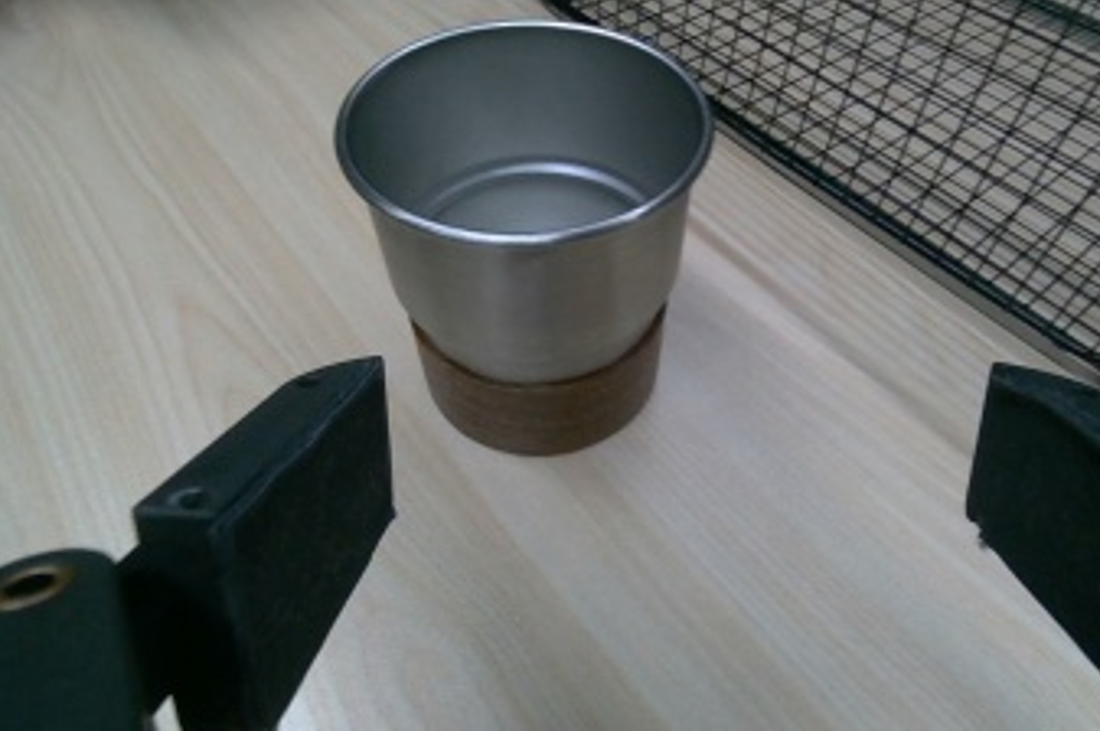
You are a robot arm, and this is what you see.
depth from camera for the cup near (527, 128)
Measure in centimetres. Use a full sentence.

From the viewpoint of this photo, the cup near (527, 128) is 19.2 centimetres away.

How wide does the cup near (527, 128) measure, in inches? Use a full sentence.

The real width of the cup near (527, 128) is roughly 2.7 inches.

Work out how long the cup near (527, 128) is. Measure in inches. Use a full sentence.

The object referred to as the cup near (527, 128) is roughly 4.1 inches long.

